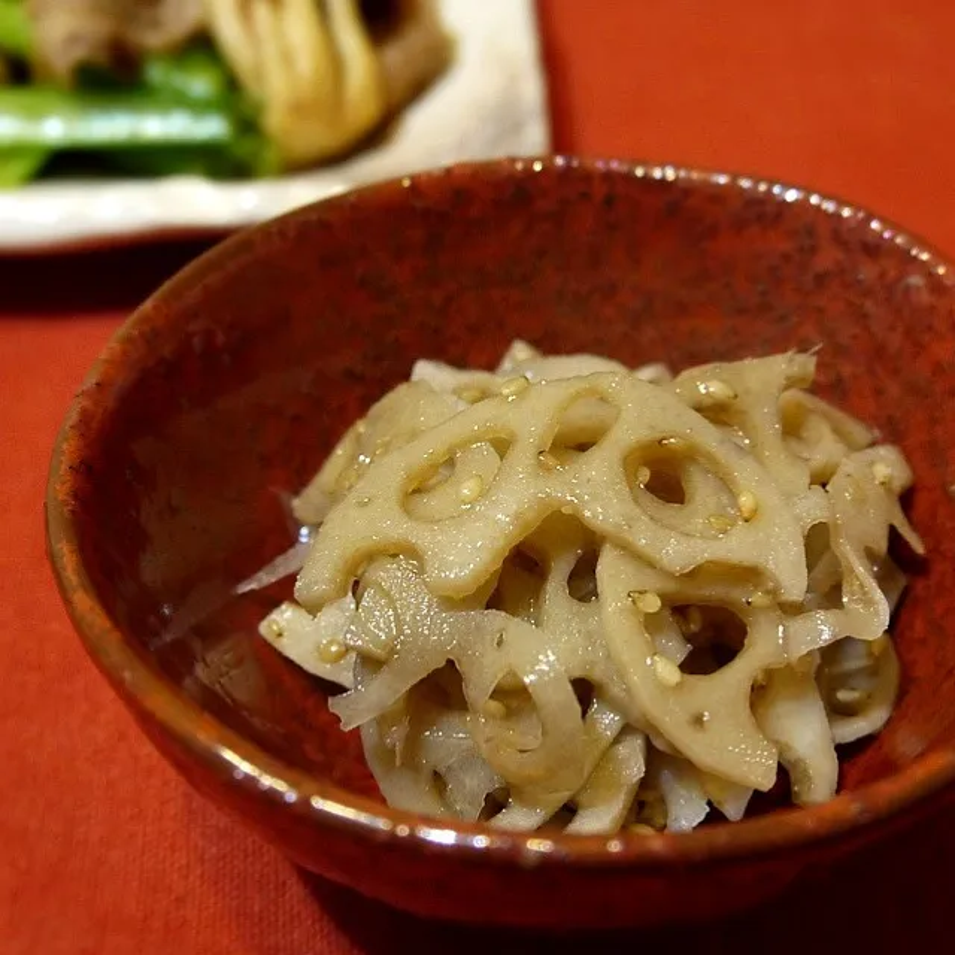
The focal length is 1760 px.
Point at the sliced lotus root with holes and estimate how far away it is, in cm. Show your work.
Location: (551, 491)
Edges: (327, 518), (770, 478)
Apparent size = √((770 - 327)² + (518 - 478)²) = 445 px
Physical size ≈ 4.9 cm
Distance from the camera = focal length × physical size / apparent size = 1760 × 4.9 / 445 = 19.4 cm
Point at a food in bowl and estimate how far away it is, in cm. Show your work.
Location: (602, 587)
Edges: (243, 587), (900, 575)
Apparent size = √((900 - 243)² + (587 - 575)²) = 657 px
Physical size ≈ 7.1 cm
Distance from the camera = focal length × physical size / apparent size = 1760 × 7.1 / 657 = 19.0 cm
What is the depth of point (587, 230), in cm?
23.5
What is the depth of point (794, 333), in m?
0.230
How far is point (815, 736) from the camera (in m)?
0.189
